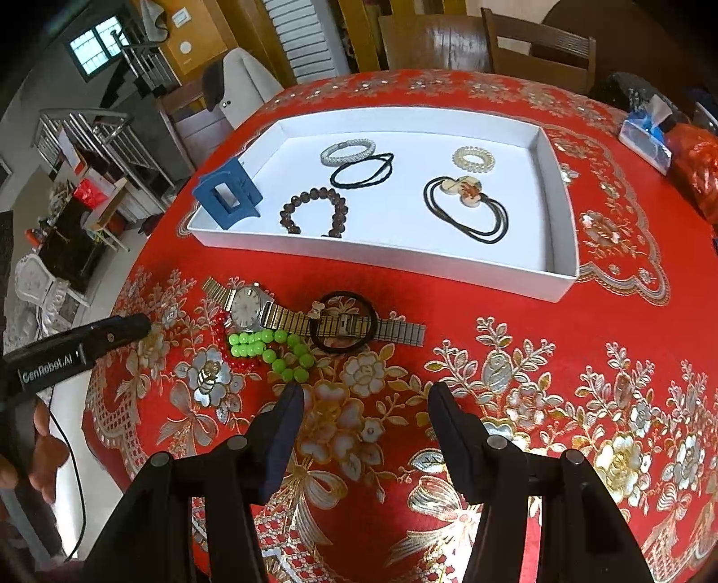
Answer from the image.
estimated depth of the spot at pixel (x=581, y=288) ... 16 cm
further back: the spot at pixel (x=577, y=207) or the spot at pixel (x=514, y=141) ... The spot at pixel (x=514, y=141)
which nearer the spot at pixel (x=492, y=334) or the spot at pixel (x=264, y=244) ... The spot at pixel (x=492, y=334)
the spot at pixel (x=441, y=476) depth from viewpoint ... 13 cm
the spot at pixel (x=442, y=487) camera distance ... 13 cm
